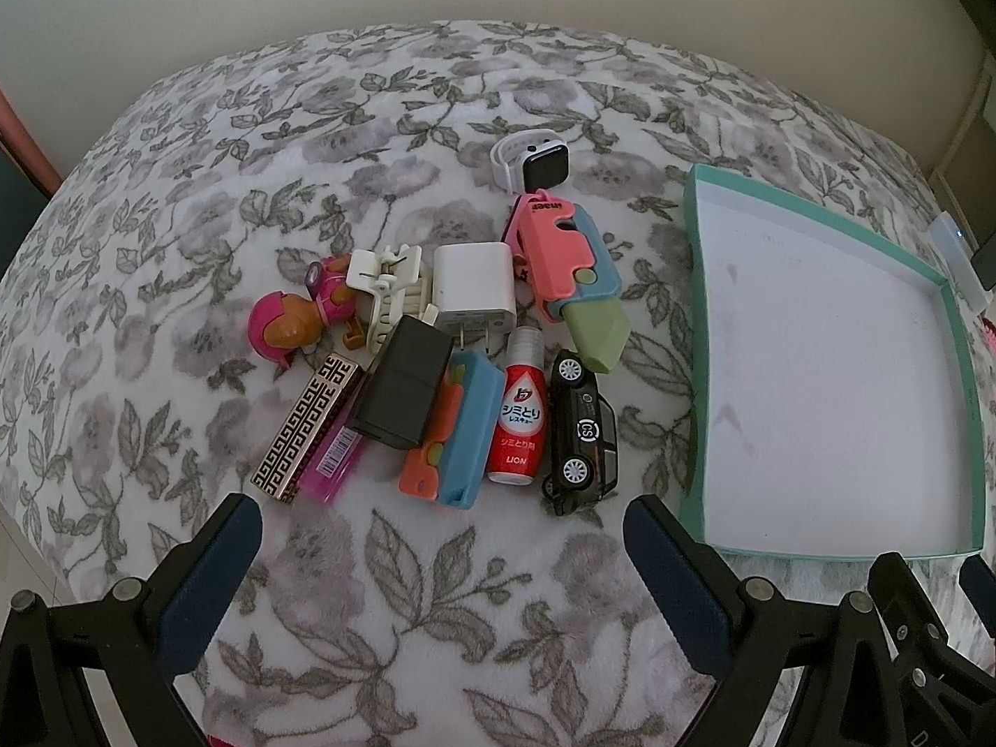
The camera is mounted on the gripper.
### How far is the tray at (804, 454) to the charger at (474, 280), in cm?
20.3

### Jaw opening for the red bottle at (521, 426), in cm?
2.0

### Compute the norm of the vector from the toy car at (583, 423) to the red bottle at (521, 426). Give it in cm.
2.7

